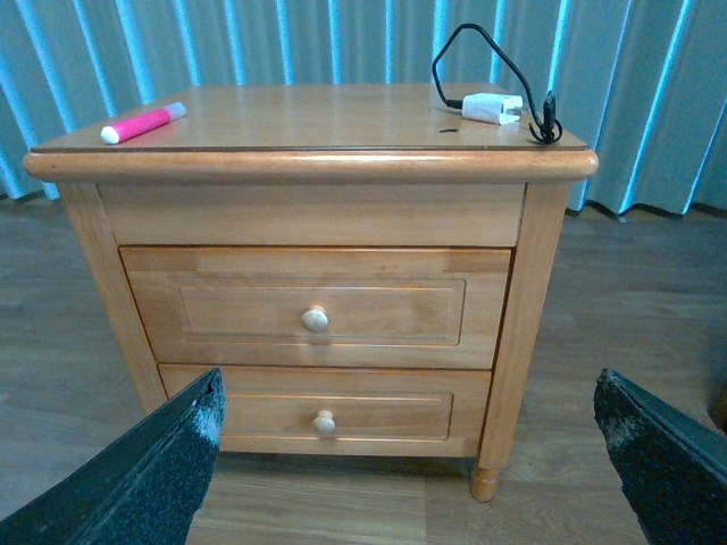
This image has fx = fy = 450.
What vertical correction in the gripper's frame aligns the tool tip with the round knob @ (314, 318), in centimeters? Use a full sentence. In gripper coordinates, the vertical correction needed to align with the round knob @ (314, 318) is 18.5 cm down.
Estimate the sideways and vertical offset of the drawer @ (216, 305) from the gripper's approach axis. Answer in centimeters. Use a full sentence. The sideways and vertical offset from the gripper's axis to the drawer @ (216, 305) is 15.9 cm left and 18.4 cm down.
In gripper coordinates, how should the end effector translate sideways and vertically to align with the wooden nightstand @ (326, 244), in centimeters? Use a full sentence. In the tool frame, pointing the fingers straight at the wooden nightstand @ (326, 244) calls for a shift of 4.4 cm left and 11.2 cm down.
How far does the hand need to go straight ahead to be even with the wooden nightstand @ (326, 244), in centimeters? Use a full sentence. Along where the gripper points, the separation between its tips and the wooden nightstand is 30.0 cm.
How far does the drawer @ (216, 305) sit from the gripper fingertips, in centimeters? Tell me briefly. Straight-line range from the fingertips to the drawer @ (216, 305): 39.0 cm.
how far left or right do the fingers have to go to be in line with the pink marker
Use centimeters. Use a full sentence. Centering the tool tip on the pink marker calls for a sideways translation of 21.5 cm left.
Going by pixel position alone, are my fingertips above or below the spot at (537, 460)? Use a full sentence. The fingertips appear above the spot at (537, 460) in the picture.
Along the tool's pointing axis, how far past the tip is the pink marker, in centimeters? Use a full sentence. In the gripper's forward direction, the gap from the tips to the pink marker measures 36.8 cm.
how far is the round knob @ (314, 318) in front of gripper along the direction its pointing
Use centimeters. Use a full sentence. The forward distance from the fingertips along the gripper's axis to the round knob @ (314, 318) is 28.5 cm.
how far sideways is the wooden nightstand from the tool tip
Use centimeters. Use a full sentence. Relative to the jaws, the side-to-side position of the wooden nightstand is 4.4 cm left.
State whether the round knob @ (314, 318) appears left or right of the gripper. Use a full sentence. In this image, the round knob @ (314, 318) sits on the gripper's left.
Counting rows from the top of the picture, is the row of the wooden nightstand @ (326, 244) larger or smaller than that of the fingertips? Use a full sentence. The row number is smaller for the wooden nightstand @ (326, 244).
